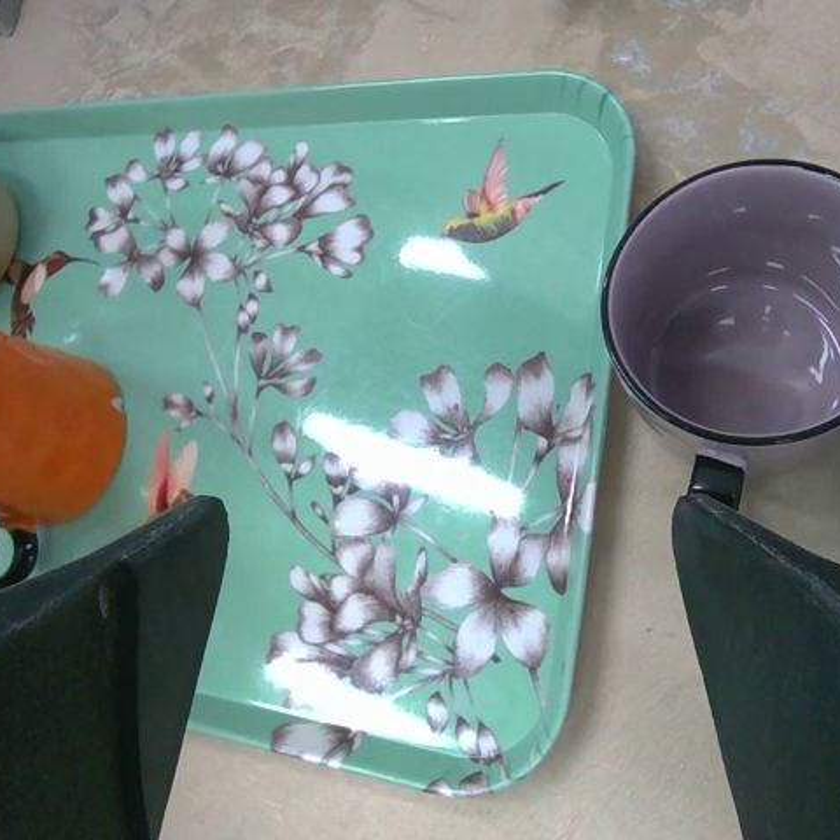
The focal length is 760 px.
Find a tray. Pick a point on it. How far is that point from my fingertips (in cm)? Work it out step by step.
Where the fingertips would meet: pixel (448, 510), depth ≈ 15.0 cm
Tray: pixel (342, 333), depth ≈ 35.8 cm
Forward = object depth − fingertip depth = 35.8 − 15.0 = 20.8 cm
Right of the fingertips ≈ -5.2 cm
Down from the fingertips ≈ -6.2 cm
Straight-line distance = √(forward² + right² + down²) = √(20.8² + (-5.2)² + (-6.2)²) = 22.3 cm
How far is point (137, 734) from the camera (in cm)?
10.8
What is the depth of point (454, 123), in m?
0.36
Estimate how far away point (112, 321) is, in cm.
40.3
